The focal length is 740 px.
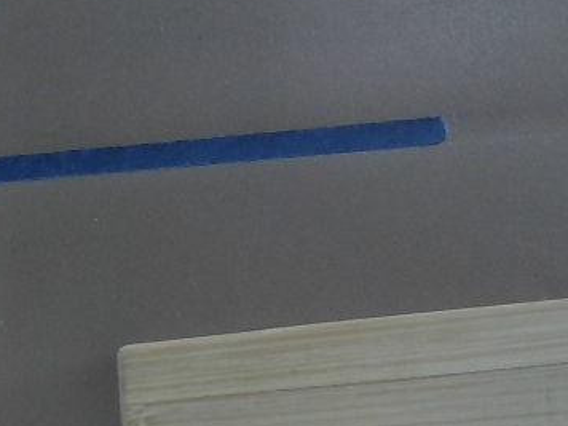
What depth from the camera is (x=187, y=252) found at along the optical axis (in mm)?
264

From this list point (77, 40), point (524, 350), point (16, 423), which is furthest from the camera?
point (77, 40)

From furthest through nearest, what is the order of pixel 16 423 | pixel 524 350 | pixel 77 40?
pixel 77 40, pixel 16 423, pixel 524 350

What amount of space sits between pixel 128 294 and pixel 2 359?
2.05 inches

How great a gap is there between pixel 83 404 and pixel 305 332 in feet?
0.279

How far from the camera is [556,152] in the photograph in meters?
0.259

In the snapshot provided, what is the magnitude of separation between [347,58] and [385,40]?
0.049 feet

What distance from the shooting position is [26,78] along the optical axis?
282mm

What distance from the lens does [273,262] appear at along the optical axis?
0.260m

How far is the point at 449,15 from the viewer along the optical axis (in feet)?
0.889

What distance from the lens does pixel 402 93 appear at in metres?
0.268

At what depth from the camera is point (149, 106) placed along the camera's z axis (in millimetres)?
275

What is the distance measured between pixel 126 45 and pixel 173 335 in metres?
0.111

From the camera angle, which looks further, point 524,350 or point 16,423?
point 16,423

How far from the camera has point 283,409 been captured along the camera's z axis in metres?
0.234

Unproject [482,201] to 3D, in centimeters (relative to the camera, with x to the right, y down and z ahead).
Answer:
(6.9, -0.4, 25.8)

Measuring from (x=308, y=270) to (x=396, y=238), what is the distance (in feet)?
0.107

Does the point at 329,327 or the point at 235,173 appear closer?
the point at 329,327

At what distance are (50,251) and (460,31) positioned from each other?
0.552 ft

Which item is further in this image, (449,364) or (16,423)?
(16,423)

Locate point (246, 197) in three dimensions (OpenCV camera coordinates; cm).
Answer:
(-1.4, -0.6, 26.6)

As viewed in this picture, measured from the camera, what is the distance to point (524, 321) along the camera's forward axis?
9.19 inches

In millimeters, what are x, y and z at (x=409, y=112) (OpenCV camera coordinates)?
(44, -36, 266)
